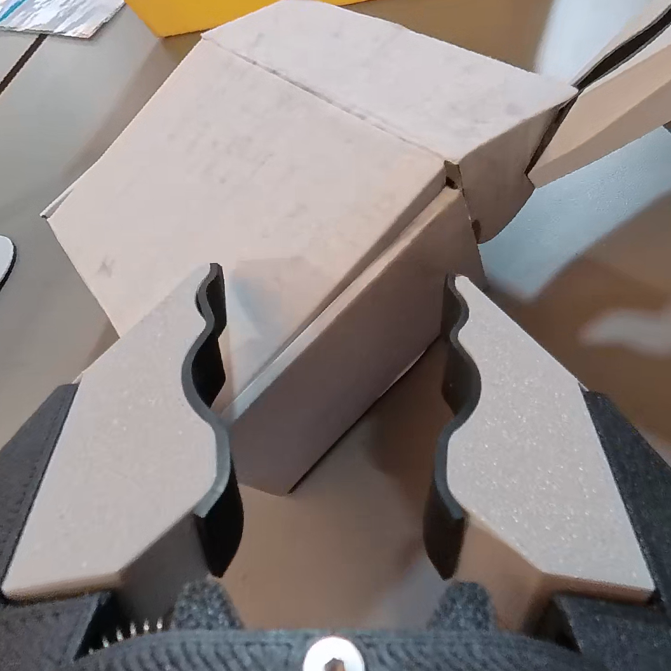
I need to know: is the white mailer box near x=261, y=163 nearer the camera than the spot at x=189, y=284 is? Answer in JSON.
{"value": false}
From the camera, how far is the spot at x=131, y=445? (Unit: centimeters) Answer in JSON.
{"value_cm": 8.1}
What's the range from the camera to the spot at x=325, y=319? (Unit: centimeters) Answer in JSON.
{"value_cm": 13.6}
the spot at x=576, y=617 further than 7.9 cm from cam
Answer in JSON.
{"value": false}
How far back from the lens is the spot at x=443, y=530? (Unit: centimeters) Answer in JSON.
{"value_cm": 7.6}
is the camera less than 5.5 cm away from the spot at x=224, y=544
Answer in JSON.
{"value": false}
